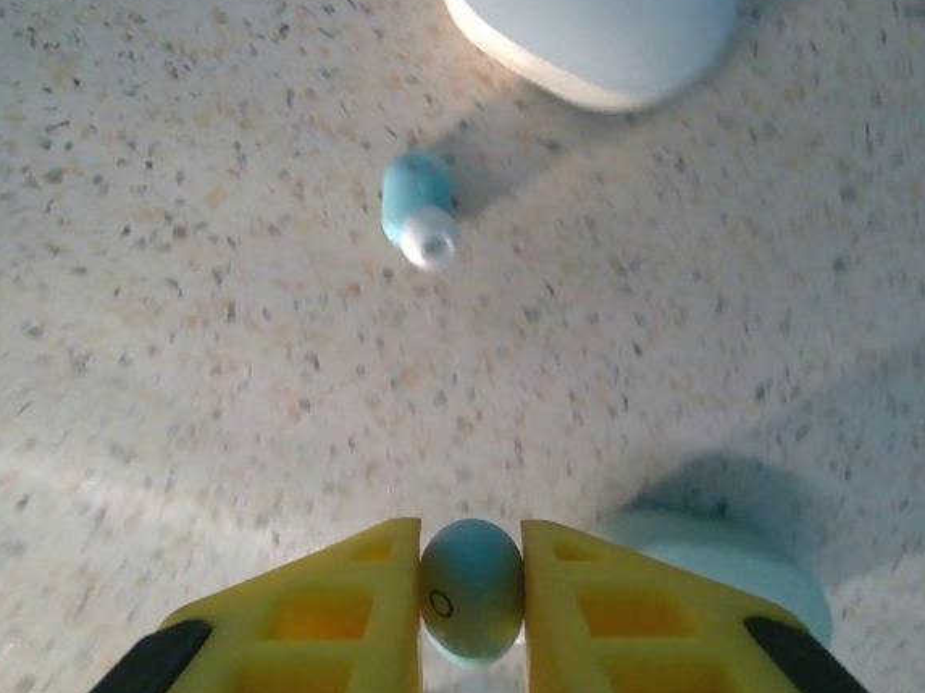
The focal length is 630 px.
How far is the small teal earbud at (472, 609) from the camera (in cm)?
8.3
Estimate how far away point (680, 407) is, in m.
0.16
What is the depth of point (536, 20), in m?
0.12
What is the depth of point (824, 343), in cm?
15.8
